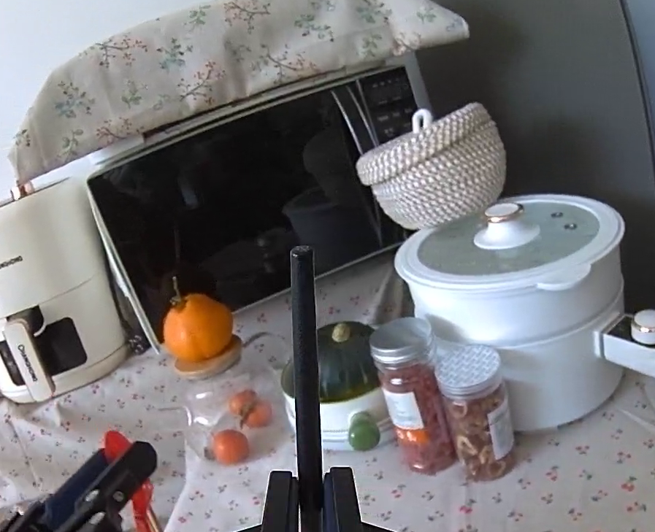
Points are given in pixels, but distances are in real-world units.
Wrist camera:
**Question:** So how far is point (382, 163) from point (282, 347)? Tell me briefly.
**Answer:** Close to 28.1 cm.

**Question:** Camera distance of point (282, 347)? Tell me briefly.
**Answer:** Its depth is about 71.3 cm.

**Question:** Measure the straight-line distance from point (625, 167) to point (229, 449). Tell me briefly.
**Answer:** About 61.8 cm.

**Question:** Estimate the distance that separates point (542, 460) and point (87, 379). Tell me briefly.
**Answer:** That's roughly 62.2 cm.

